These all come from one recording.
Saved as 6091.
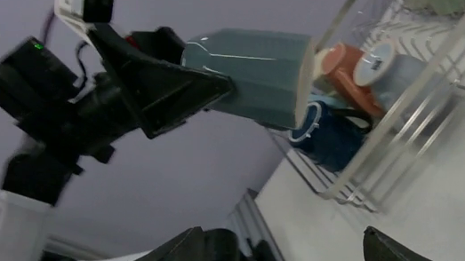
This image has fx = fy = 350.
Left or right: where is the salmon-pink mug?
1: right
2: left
1
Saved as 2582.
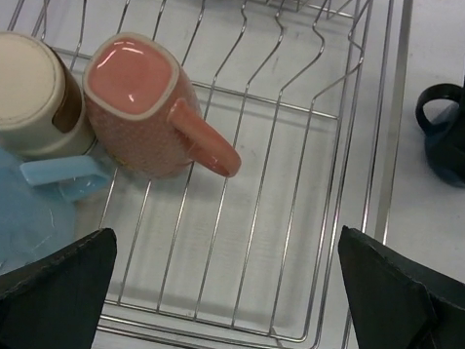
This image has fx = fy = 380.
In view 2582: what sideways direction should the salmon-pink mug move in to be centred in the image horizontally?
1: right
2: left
1
